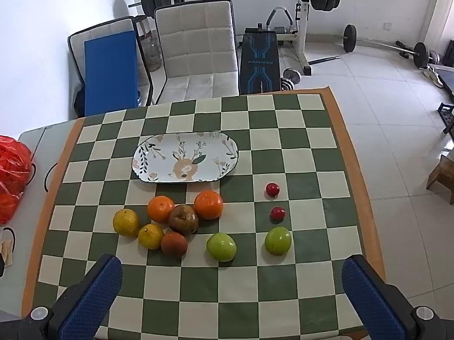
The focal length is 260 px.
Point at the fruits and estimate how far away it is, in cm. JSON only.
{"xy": [191, 220], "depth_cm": 53.3}
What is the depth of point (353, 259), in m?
0.10
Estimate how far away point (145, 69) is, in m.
1.29
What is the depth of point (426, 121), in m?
1.68
